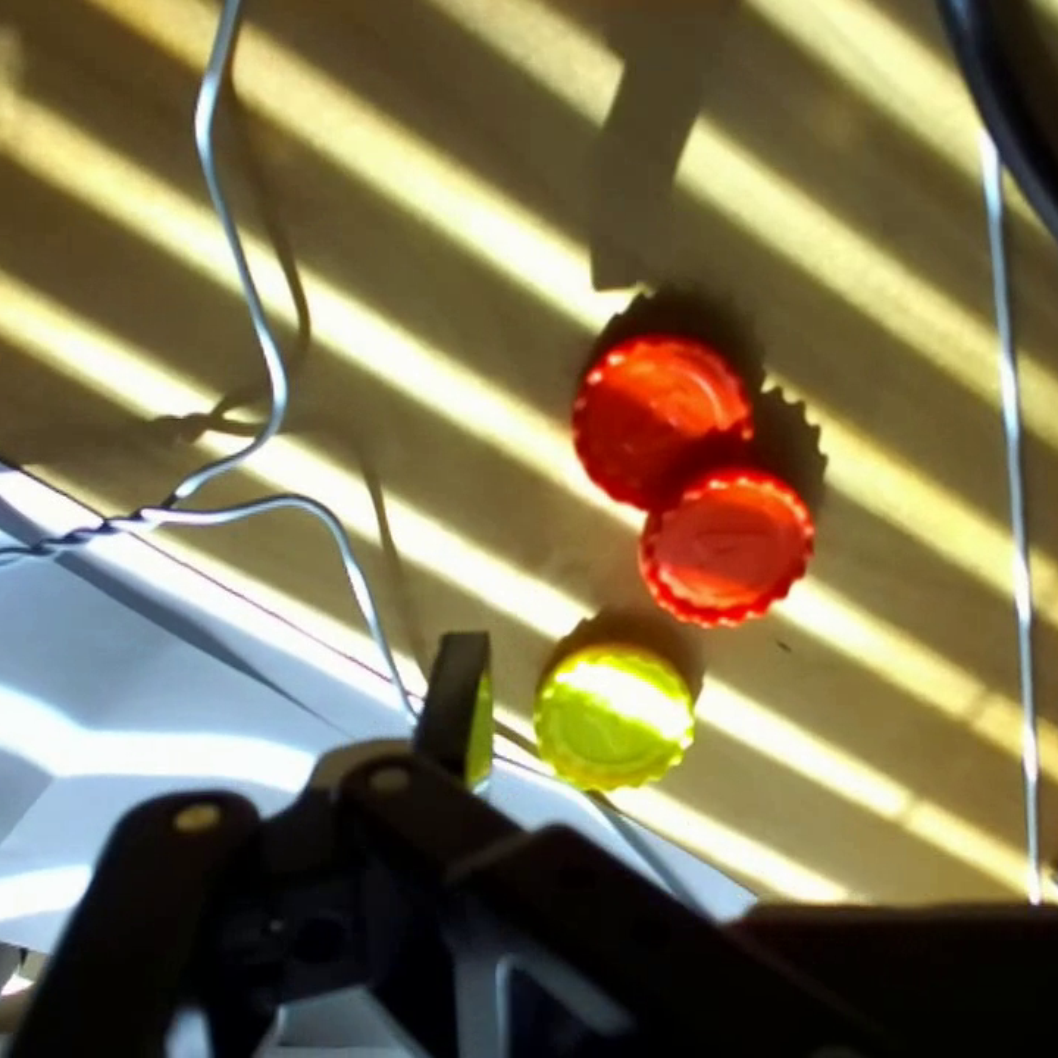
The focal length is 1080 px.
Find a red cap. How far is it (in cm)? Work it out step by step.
Pixel: (725, 556)
Edge pixels: (659, 601), (795, 494)
Apparent size = sqrt((795 - 659)**2 + (601 - 494)**2) = 173 px
Actual size ~ 3.1 cm
Distance from the camera = focal length * actual size / apparent size = 1080 * 3.1 / 173 = 19.4 cm
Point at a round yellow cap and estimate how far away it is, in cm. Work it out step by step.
Pixel: (613, 717)
Edge pixels: (535, 717), (692, 717)
Apparent size = 692 - 535 = 157 px
Actual size ~ 3.0 cm
Distance from the camera = focal length * actual size / apparent size = 1080 * 3.0 / 157 = 20.6 cm
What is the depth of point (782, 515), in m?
0.192
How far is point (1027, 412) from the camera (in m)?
0.194
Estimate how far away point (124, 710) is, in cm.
20.4
